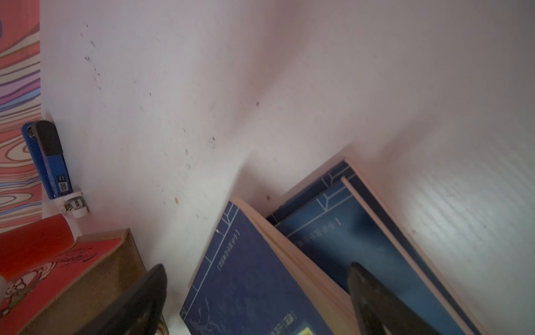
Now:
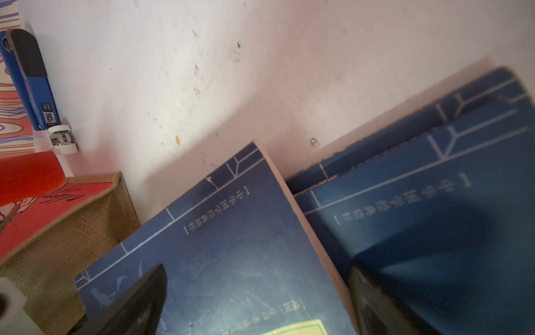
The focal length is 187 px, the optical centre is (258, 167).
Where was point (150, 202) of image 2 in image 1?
[156, 253]
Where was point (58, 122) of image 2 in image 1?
[71, 190]
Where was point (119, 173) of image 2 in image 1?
[128, 230]
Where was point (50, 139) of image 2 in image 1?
[64, 205]
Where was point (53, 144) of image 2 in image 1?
[67, 209]
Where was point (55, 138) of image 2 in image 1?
[69, 204]
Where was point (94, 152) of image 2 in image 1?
[103, 213]
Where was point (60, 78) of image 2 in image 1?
[75, 154]
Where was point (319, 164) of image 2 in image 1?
[271, 214]
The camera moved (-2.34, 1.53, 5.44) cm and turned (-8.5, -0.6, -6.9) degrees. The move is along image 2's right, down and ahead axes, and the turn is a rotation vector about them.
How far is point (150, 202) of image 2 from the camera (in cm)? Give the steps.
In image 1: (156, 253)
Lens distortion: small, but non-square pixels can throw off triangulation
Depth by eye: about 24.7 cm
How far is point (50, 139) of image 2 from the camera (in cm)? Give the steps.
In image 1: (64, 205)
Lens distortion: small
With the camera's turn undone = (64, 205) rotated by (8.5, 0.6, 6.9) degrees = (68, 154)
Parallax in x = 68 - 50 = 18 px
Pixels from centre = 68 - 258 = -190 px
Depth = (focal length * move right - pixels from centre * move ahead) / parallax = (187 * (-2.34) - (-190) * 5.44) / 18 = (-437.58 - (-1033.6)) / 18 = 596.02 / 18 = 33.1 cm
